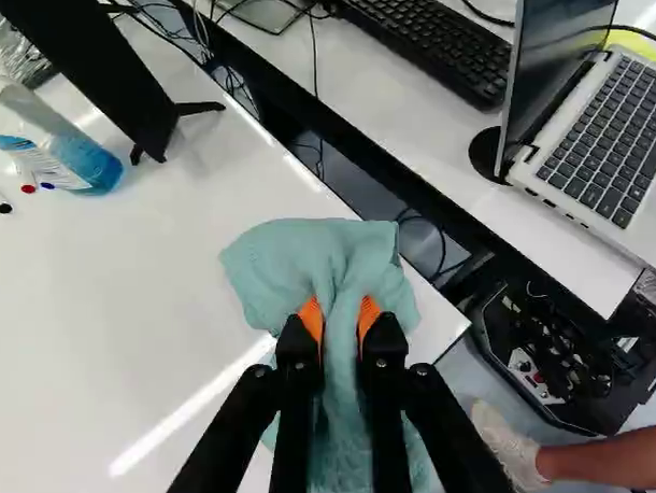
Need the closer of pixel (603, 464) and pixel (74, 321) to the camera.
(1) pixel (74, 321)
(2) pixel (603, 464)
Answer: (1)
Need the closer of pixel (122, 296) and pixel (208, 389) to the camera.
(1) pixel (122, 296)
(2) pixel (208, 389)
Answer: (2)
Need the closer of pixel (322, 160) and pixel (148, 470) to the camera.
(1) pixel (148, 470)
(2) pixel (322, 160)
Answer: (1)
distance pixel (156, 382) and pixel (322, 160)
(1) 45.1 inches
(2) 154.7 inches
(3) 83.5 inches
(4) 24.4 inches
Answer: (1)
